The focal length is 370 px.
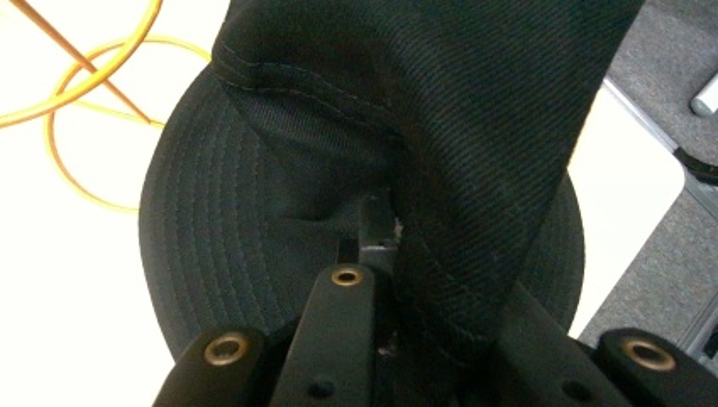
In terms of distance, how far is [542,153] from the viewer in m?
0.06

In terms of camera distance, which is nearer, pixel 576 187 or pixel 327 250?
pixel 327 250

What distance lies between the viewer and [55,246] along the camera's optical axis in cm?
29.2

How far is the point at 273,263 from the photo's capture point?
15.2cm

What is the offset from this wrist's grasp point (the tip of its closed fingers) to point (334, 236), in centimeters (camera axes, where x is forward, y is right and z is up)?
(3.9, -1.9, -0.7)

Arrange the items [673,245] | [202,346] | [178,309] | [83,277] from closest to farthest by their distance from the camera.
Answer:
[202,346] → [178,309] → [83,277] → [673,245]

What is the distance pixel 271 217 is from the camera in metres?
0.16

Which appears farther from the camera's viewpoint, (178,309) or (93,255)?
(93,255)

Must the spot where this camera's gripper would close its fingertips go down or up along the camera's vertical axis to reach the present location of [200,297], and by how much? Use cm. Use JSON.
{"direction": "down", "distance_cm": 3.1}

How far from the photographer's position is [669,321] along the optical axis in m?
1.05

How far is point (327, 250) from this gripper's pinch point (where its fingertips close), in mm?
45

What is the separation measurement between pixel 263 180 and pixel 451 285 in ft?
0.39

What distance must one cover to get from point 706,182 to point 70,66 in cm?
151.6

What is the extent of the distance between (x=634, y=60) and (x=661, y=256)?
1.994ft

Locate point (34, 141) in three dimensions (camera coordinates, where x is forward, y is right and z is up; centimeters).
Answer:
(30.1, -26.7, 5.1)

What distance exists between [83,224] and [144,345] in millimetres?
110

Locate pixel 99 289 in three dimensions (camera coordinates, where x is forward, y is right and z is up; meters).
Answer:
(0.292, -0.207, -0.069)

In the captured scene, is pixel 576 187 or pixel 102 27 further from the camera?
pixel 576 187

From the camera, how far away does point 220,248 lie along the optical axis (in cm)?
15.3

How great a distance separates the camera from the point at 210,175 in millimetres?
166

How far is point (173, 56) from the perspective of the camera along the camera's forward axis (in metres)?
0.33

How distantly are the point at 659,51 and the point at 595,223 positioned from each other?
46.50 inches

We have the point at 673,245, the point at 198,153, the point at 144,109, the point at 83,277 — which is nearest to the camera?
the point at 198,153

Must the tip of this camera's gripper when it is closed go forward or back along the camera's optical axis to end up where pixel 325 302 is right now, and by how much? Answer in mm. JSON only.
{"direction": "back", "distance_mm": 43}

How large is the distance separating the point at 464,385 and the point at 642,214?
414 mm

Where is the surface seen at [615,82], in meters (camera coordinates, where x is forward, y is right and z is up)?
(1.112, 0.783, 0.368)

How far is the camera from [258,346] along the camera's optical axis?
0.198 ft
